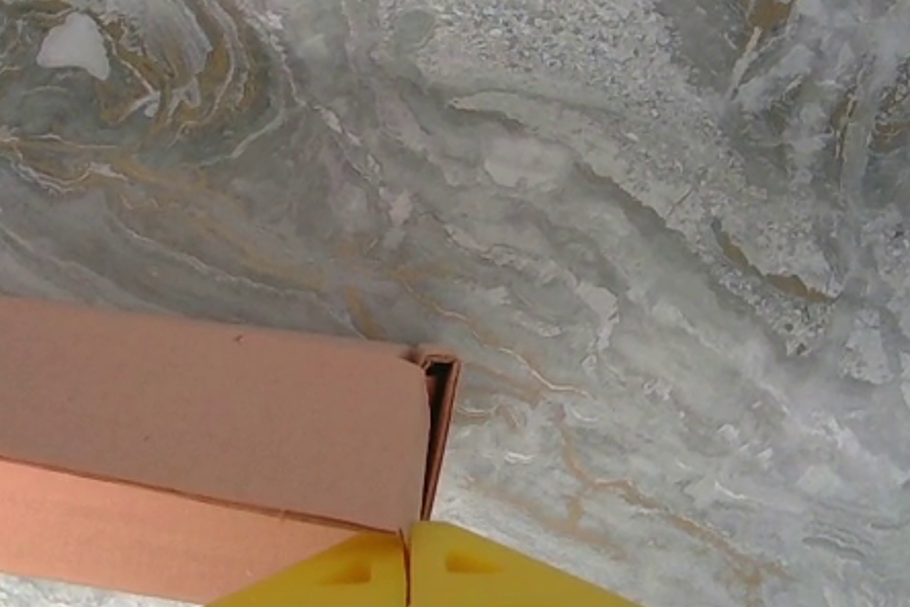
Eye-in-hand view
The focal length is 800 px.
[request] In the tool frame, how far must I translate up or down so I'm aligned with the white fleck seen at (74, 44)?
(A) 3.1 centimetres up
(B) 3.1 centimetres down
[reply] A
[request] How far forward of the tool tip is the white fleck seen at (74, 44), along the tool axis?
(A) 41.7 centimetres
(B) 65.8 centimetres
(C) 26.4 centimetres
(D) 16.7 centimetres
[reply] D
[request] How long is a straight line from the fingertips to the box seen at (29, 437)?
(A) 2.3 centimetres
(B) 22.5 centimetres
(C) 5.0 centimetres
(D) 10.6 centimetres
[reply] C
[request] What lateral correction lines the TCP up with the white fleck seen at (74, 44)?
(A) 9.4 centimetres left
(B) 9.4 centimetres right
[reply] A
